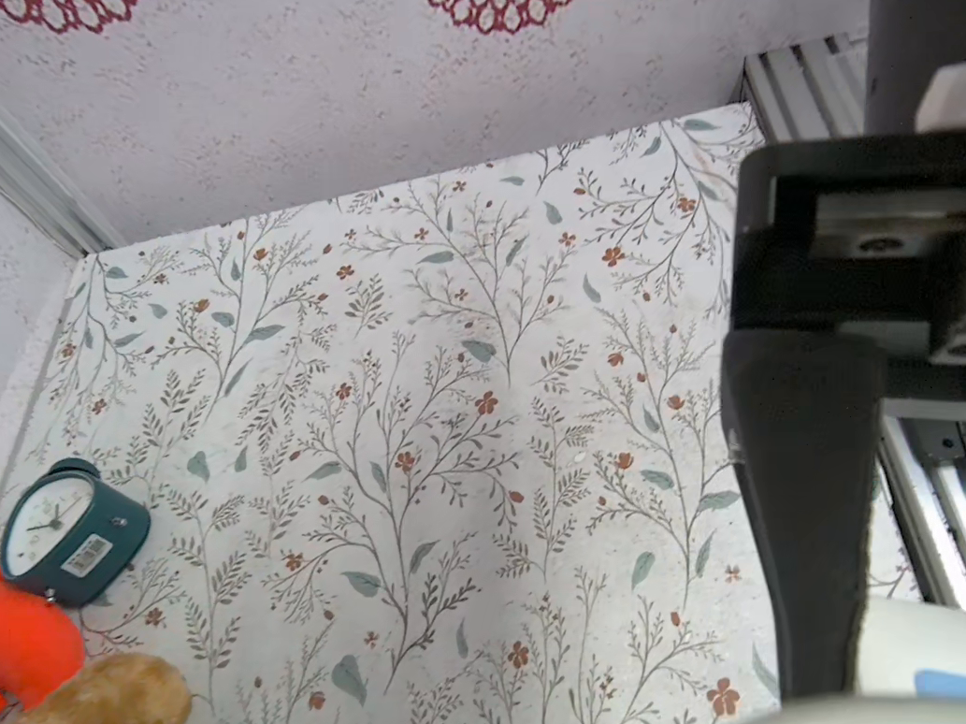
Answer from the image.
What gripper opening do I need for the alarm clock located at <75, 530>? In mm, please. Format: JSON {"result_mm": 93}
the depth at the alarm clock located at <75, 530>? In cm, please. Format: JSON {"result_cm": 46.1}
